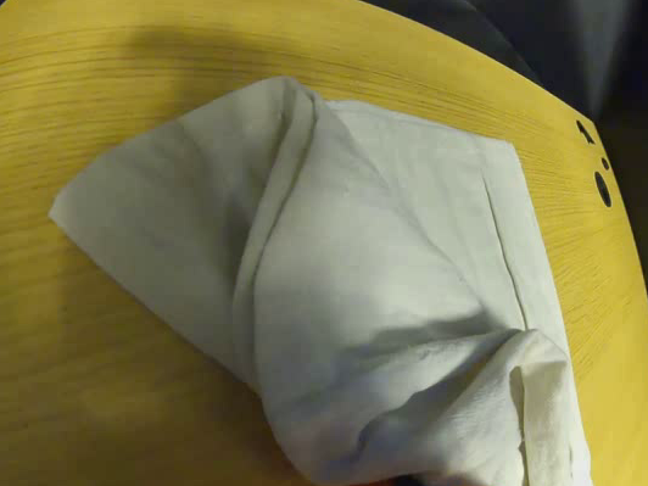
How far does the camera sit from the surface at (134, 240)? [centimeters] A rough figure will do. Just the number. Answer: 11
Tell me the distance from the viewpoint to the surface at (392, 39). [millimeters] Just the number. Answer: 210
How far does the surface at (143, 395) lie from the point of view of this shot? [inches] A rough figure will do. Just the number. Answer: 4
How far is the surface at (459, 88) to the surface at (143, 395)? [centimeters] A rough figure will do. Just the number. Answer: 26
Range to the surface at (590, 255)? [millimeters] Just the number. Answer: 320
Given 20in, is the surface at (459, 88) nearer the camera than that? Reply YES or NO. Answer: YES
